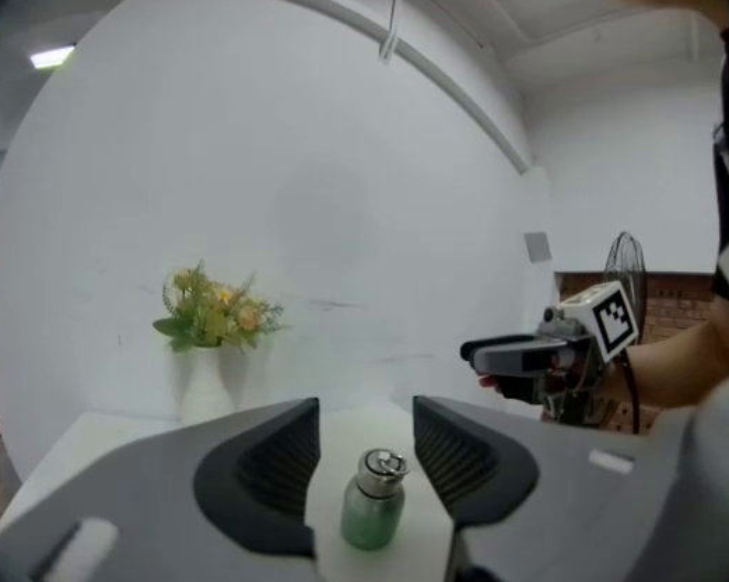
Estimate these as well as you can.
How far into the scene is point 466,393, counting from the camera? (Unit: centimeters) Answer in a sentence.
Seen from the camera, point 466,393 lies at a depth of 85.1 centimeters.
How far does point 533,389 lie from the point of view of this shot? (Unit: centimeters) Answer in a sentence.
In camera coordinates, point 533,389 has a depth of 20.5 centimeters.
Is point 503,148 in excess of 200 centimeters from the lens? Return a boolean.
false
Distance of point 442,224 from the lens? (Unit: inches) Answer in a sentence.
In this image, the depth of point 442,224 is roughly 28.3 inches.
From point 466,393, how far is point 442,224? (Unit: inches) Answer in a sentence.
The distance from point 466,393 to point 442,224 is 29.5 inches.
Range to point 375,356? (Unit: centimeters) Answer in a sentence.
The distance from the camera to point 375,356 is 57.8 centimeters.
